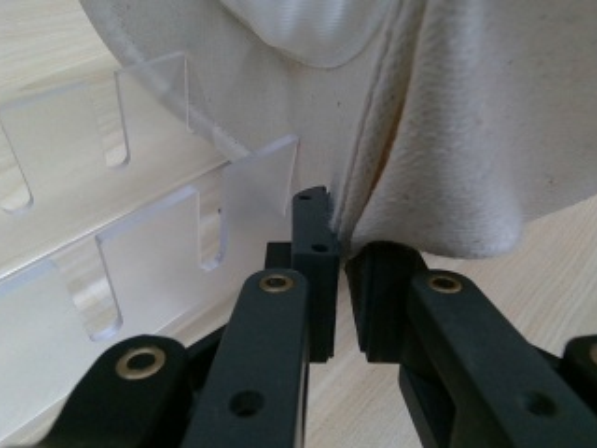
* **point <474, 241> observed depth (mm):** 83
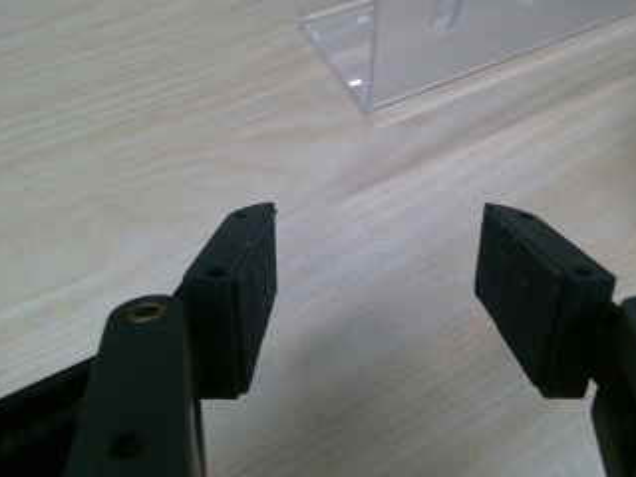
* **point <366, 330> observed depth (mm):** 130
